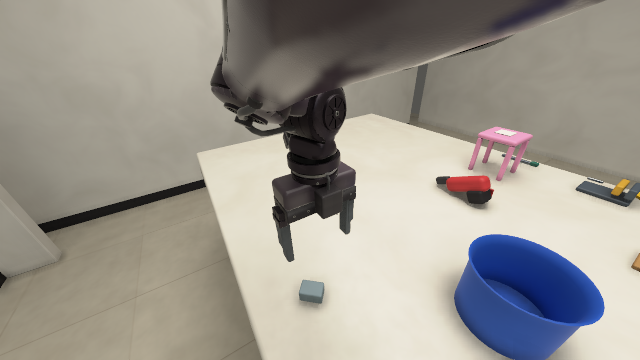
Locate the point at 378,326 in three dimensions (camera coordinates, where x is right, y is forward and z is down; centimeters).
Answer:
(11.3, 43.9, 28.3)

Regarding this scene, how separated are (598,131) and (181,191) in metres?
4.185

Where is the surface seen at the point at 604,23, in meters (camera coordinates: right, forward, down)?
(2.548, 2.034, -1.402)

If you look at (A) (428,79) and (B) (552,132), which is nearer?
(B) (552,132)

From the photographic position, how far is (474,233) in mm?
636

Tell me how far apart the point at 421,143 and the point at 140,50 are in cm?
209.2

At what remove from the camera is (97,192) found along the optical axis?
192.8cm

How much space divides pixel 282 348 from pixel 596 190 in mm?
1082

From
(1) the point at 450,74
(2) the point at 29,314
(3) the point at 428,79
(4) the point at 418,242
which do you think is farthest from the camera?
(3) the point at 428,79

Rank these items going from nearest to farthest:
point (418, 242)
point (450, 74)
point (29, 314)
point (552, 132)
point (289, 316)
1. point (289, 316)
2. point (418, 242)
3. point (29, 314)
4. point (552, 132)
5. point (450, 74)

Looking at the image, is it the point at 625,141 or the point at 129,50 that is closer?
the point at 129,50

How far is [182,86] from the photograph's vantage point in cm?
192.2

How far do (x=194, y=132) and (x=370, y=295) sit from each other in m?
2.179

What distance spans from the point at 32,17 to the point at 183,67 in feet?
2.627

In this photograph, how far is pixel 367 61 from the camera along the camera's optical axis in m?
0.045

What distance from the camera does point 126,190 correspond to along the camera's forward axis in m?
2.030

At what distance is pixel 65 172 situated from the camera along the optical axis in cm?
177.0

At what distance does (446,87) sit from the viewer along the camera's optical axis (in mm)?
3386

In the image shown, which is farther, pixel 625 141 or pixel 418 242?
pixel 625 141

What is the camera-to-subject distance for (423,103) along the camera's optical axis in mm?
3784

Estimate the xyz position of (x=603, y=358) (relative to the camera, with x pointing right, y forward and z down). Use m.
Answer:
(0.476, 0.381, 0.300)

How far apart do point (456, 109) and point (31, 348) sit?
4513 millimetres

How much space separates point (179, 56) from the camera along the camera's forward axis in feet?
6.000
